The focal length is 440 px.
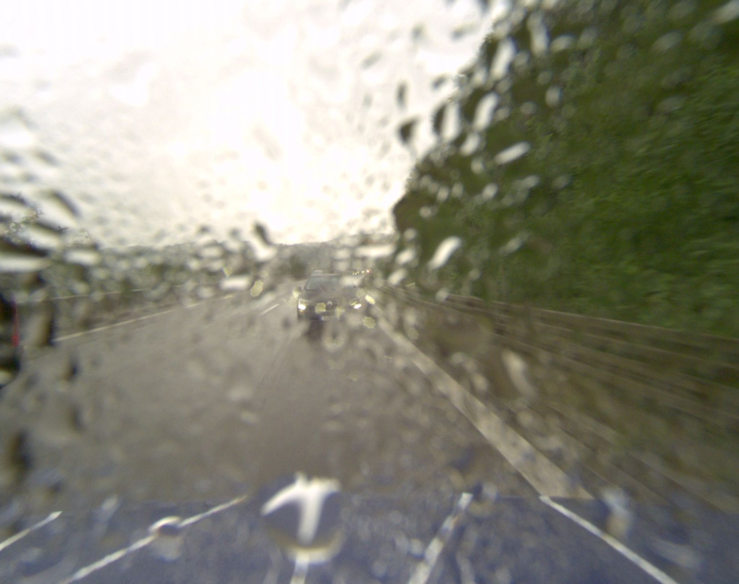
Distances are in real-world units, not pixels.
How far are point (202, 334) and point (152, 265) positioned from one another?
36566 millimetres

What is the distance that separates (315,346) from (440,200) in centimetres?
2540

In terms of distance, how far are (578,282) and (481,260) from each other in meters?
6.07

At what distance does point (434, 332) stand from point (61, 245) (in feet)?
76.3

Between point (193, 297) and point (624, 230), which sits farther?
point (193, 297)

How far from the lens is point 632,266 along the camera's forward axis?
22.9ft

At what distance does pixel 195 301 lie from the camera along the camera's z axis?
22593 millimetres

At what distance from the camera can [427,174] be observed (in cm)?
4640

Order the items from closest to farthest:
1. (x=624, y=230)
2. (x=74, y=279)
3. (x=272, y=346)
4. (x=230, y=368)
(x=624, y=230), (x=230, y=368), (x=272, y=346), (x=74, y=279)

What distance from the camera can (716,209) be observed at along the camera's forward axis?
689 cm

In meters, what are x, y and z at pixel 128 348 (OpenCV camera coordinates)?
(-5.40, 1.27, 9.28)

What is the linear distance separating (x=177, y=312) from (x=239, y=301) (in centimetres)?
588

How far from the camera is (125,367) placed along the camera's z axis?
7635 millimetres

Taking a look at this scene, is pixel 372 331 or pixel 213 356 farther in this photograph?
pixel 372 331

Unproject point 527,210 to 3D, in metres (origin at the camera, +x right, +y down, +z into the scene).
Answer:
(4.62, -2.45, 13.68)

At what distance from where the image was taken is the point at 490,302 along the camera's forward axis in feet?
34.8

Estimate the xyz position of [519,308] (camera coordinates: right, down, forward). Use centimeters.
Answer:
(310, 34, 975)

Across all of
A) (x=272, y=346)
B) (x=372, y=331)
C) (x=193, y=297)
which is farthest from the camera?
(x=193, y=297)

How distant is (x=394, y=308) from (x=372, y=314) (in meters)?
0.87

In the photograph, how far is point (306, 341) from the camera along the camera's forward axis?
10.5 meters

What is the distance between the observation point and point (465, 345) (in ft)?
25.4

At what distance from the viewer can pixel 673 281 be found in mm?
6432

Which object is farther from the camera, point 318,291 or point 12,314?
point 318,291
